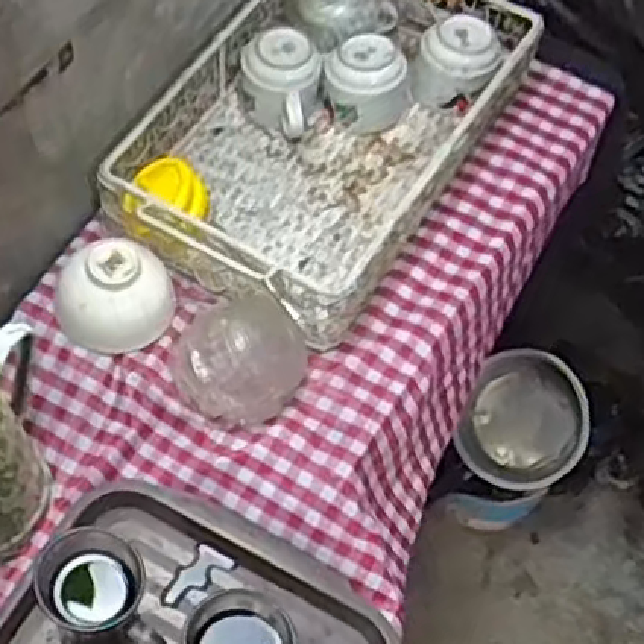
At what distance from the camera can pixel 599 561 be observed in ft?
5.395

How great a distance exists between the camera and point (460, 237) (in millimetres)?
953

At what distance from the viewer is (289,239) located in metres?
0.930

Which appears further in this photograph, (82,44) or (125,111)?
(125,111)

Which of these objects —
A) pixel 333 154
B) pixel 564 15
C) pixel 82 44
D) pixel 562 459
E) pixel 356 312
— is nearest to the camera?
pixel 82 44

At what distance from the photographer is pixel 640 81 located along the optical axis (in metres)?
1.108

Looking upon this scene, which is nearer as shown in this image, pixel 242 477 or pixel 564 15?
pixel 242 477

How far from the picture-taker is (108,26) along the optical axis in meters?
0.811

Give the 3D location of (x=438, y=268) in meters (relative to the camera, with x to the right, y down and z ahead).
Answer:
(0.107, -0.048, 0.927)

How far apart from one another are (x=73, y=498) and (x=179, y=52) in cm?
44.4

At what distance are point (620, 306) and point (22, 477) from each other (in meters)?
0.872

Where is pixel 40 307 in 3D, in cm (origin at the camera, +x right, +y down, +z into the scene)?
(-26.0, -1.4, 85.3)

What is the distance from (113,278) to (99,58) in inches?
7.29

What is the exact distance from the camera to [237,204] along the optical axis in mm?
948

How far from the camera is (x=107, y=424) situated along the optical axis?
2.686 ft

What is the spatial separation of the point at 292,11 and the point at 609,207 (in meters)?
0.463

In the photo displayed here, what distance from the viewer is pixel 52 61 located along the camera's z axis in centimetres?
75.7

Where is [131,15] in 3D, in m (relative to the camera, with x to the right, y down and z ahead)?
(-0.166, -0.261, 0.836)

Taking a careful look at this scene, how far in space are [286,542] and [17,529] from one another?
225 millimetres

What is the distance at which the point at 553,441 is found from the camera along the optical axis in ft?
5.002

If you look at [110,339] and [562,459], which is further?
[562,459]

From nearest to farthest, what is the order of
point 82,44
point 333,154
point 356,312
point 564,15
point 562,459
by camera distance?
point 82,44 → point 356,312 → point 333,154 → point 564,15 → point 562,459

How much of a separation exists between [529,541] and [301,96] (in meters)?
0.951
